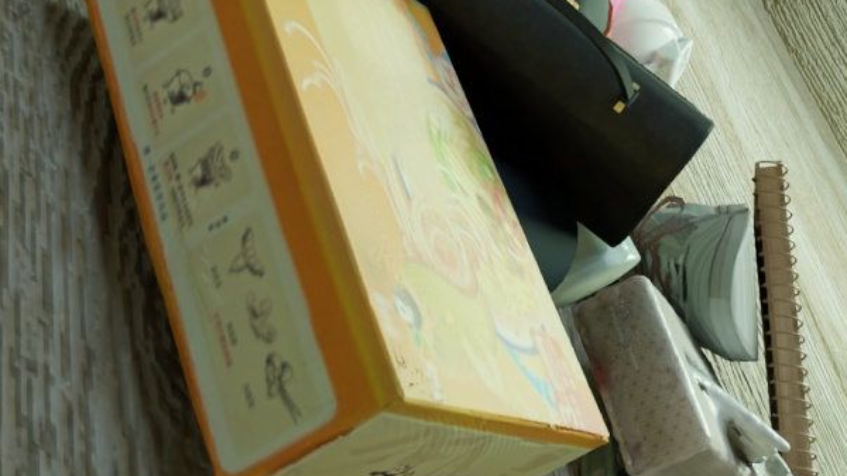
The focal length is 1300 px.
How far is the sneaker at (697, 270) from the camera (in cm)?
81.9
